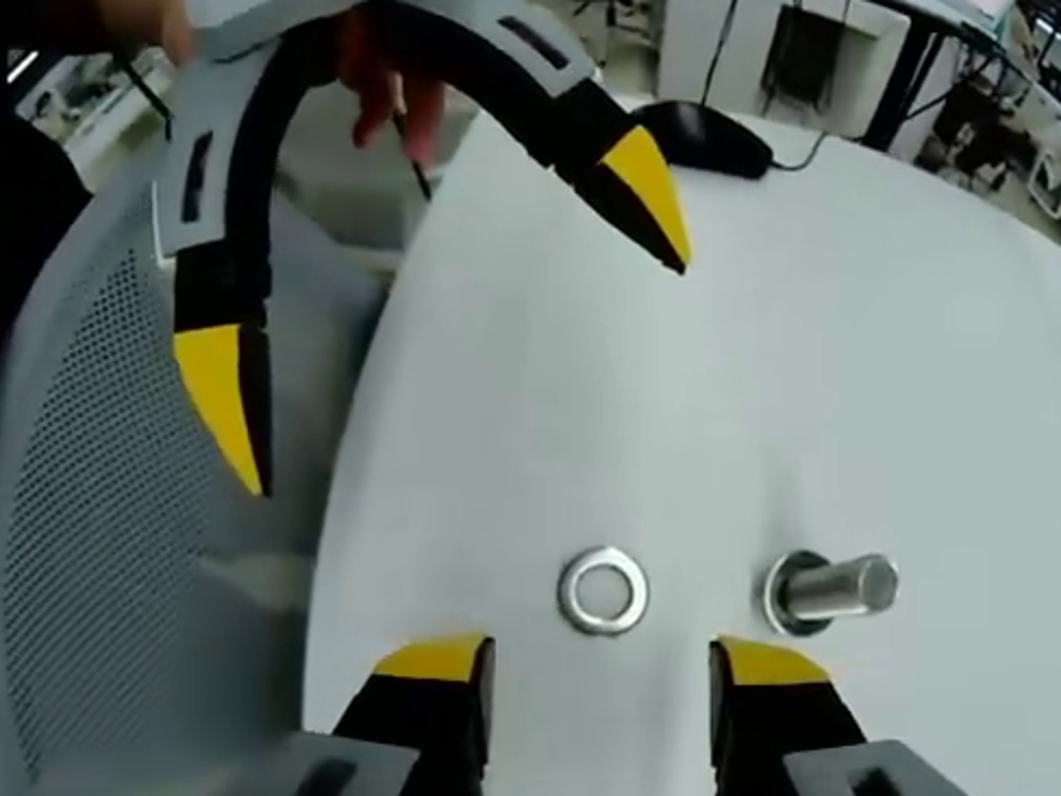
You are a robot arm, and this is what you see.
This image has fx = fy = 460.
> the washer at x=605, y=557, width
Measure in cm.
3.5 centimetres
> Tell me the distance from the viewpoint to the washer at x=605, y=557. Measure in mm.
181 millimetres
